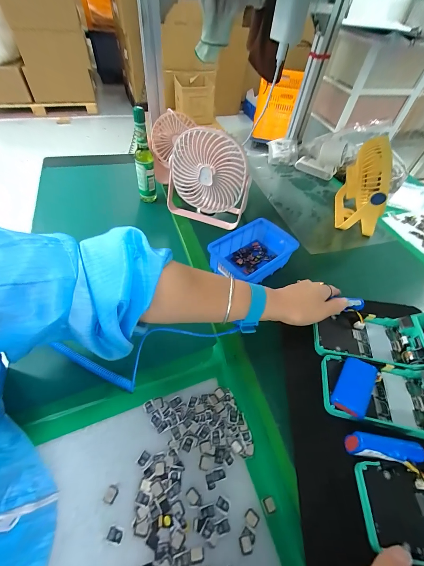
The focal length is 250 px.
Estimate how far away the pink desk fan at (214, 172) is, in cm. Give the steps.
Edges: (208, 126), (208, 224)
Physical span ≈ 19.9 cm
Apparent span = 224 - 126 = 98 px
Distance from the camera = focal length * physical span / apparent span = 250 * 19.9 / 98 = 50.8 cm
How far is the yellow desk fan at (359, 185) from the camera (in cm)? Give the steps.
Edges: (388, 135), (362, 234)
Physical span ≈ 22.1 cm
Apparent span = sqrt((388 - 362)^2 + (234 - 135)^2) = 102 px
Distance from the camera = focal length * physical span / apparent span = 250 * 22.1 / 102 = 54.2 cm
